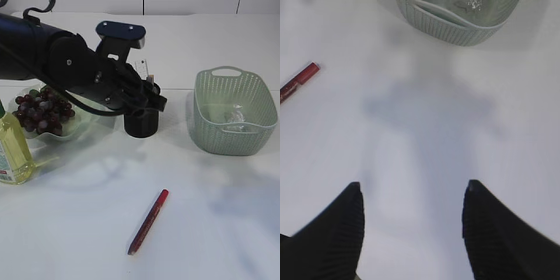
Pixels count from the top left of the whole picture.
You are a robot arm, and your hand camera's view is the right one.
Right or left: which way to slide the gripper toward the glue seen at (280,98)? left
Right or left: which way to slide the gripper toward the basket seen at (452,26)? right
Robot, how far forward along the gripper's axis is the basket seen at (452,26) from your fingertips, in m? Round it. ~0.26 meters
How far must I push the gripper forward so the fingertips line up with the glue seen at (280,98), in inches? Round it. ~10 inches
